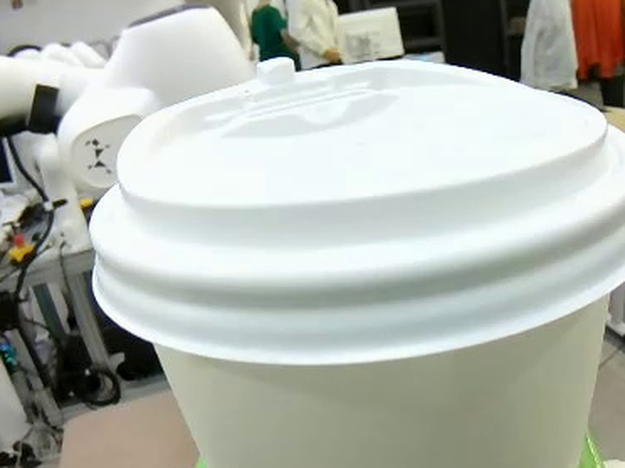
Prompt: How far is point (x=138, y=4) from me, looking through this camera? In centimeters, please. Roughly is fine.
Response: About 575 cm from the camera.

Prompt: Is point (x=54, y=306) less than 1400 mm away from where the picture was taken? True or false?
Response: False

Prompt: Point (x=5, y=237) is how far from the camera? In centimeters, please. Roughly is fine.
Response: The camera is 225 cm from point (x=5, y=237).

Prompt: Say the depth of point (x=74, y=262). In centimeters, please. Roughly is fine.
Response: Close to 203 cm.

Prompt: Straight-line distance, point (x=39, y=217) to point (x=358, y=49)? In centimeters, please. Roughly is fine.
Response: They're about 315 cm apart.

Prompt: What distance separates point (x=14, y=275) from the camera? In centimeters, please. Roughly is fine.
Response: 204 cm or so.

